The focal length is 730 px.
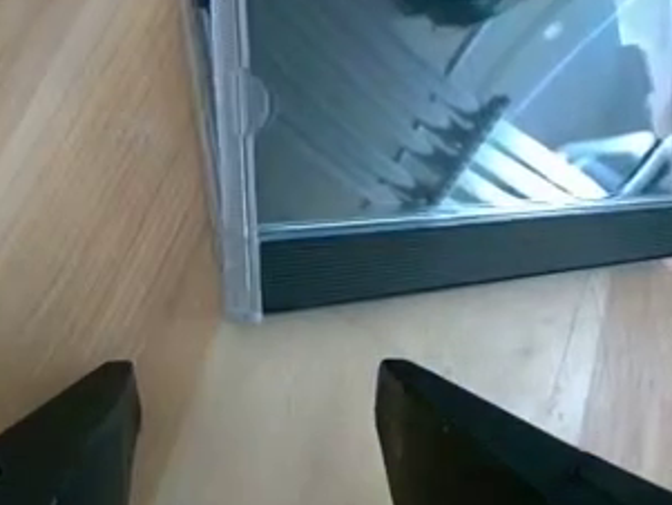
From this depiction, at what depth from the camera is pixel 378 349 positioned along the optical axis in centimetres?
13.7

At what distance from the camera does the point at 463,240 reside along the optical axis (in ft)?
0.498

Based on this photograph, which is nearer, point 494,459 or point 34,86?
point 494,459

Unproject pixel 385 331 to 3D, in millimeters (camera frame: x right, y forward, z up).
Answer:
(8, 139, -15)

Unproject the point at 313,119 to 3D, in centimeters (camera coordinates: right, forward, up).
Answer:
(-0.5, 13.6, 2.5)

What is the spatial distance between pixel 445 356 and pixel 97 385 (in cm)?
7.6

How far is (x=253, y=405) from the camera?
12.0cm

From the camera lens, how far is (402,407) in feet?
0.314

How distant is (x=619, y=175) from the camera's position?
18.3 cm

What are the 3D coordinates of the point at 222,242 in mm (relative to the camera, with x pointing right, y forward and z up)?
(-19, 121, 2)

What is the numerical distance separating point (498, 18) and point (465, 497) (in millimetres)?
121

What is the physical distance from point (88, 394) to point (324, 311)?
53 mm

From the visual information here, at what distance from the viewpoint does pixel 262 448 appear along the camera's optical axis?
0.391ft

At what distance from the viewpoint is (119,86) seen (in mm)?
114

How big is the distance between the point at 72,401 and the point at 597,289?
12.9 cm

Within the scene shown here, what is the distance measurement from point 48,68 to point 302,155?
4.8 centimetres

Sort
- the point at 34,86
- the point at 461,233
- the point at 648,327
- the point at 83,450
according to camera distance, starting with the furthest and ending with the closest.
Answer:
the point at 648,327 → the point at 461,233 → the point at 34,86 → the point at 83,450

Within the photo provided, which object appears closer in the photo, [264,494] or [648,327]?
[264,494]

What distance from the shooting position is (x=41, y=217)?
4.05 inches

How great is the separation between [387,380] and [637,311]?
0.102 metres

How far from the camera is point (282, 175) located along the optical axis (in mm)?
130

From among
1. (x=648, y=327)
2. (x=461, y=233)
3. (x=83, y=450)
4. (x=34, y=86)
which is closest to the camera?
(x=83, y=450)

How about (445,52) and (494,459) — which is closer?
(494,459)
